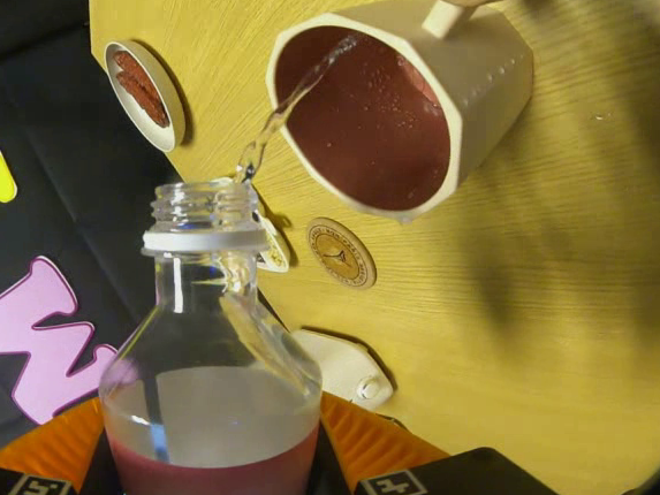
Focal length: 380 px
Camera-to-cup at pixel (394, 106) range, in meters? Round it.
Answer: 0.20
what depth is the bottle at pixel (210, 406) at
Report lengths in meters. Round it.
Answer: 0.08
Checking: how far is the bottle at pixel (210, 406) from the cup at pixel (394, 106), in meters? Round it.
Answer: 0.19
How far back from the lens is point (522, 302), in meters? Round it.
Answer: 0.28
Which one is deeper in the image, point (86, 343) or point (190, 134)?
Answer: point (86, 343)
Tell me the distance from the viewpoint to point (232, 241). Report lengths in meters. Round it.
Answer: 0.09
